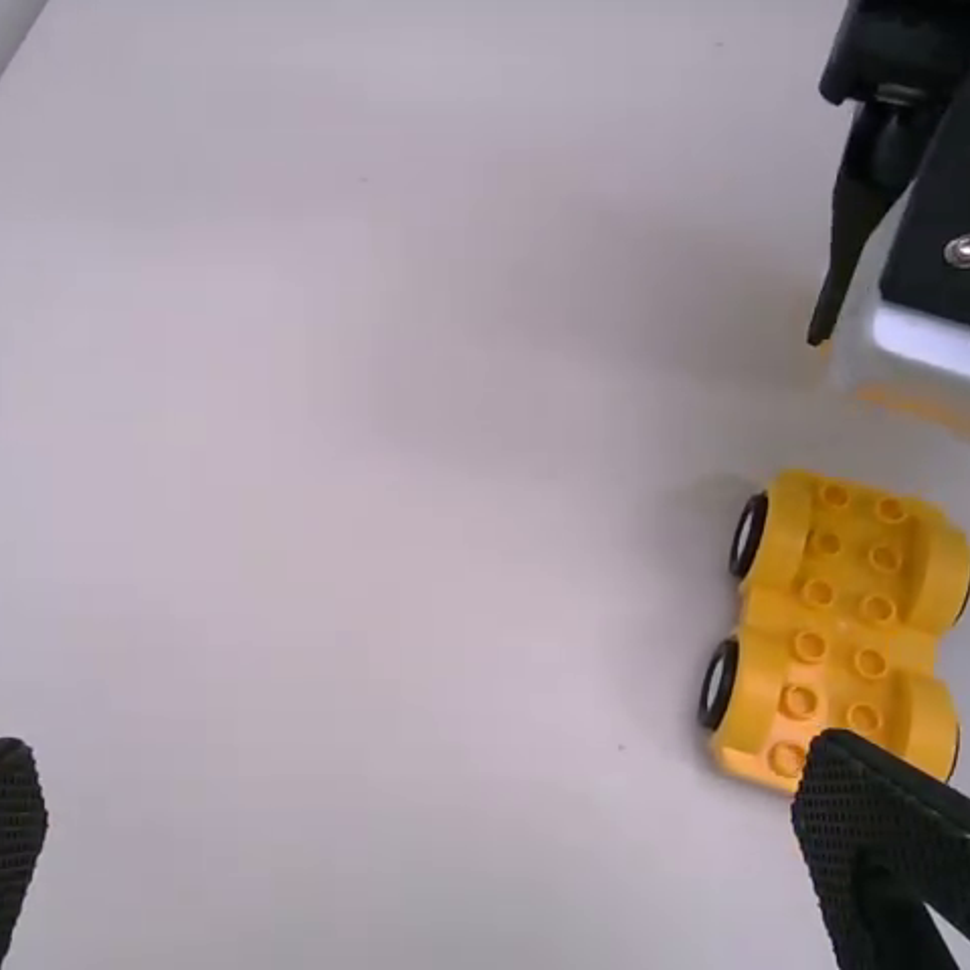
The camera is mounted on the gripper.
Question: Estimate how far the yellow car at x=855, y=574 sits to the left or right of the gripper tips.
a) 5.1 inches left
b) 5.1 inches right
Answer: b

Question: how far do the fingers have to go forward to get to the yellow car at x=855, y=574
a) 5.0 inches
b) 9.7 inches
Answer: a

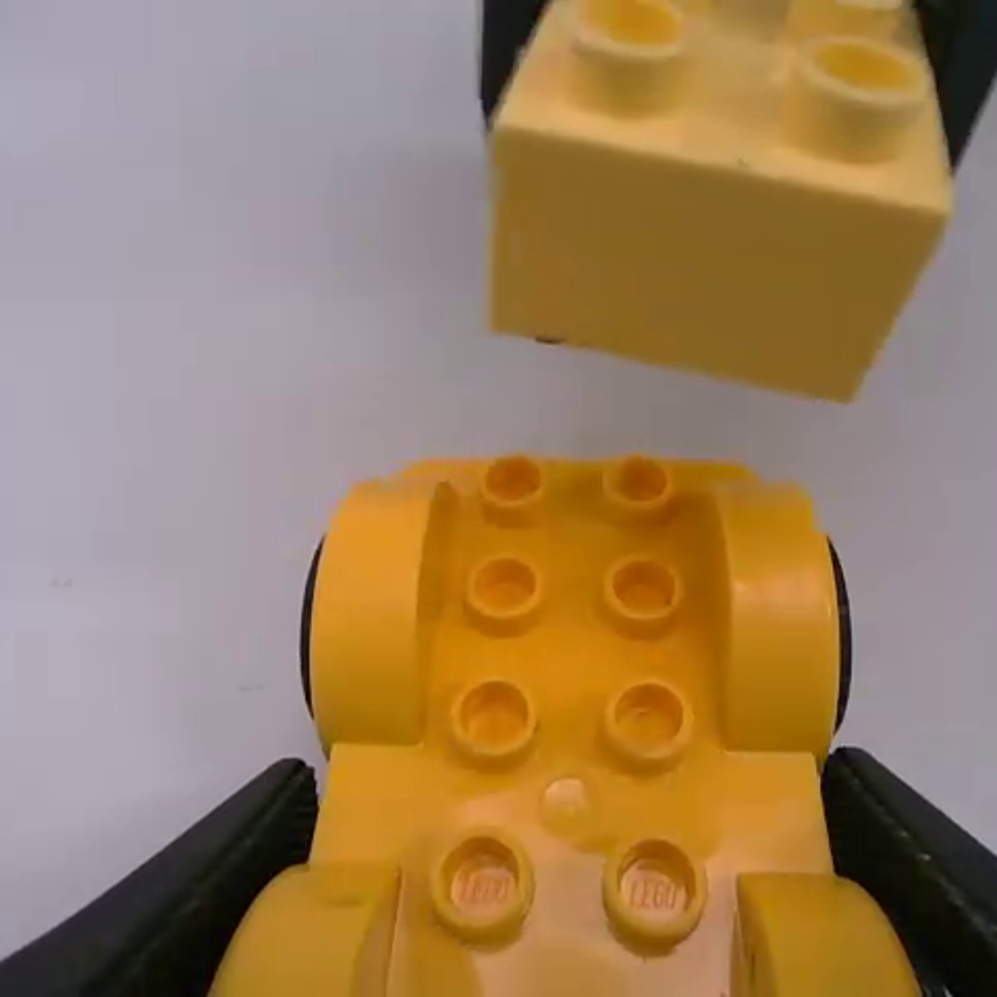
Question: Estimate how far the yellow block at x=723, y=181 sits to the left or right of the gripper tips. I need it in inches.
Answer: 0.4 inches right

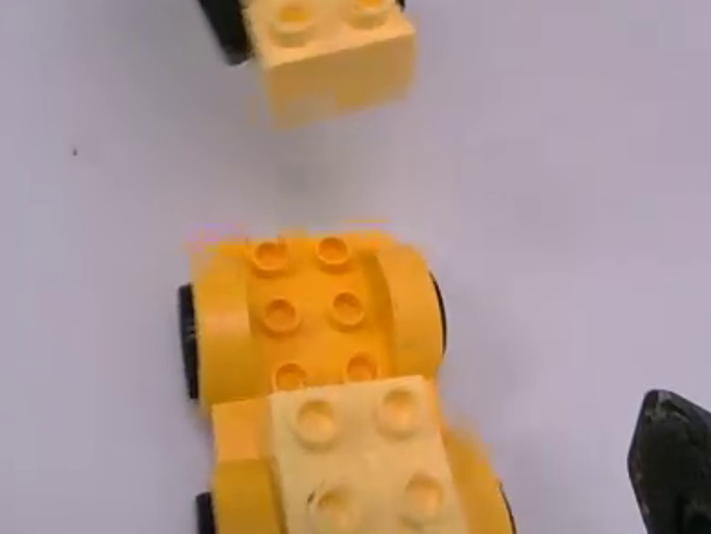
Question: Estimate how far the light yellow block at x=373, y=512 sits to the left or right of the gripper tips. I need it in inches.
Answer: 0.6 inches right

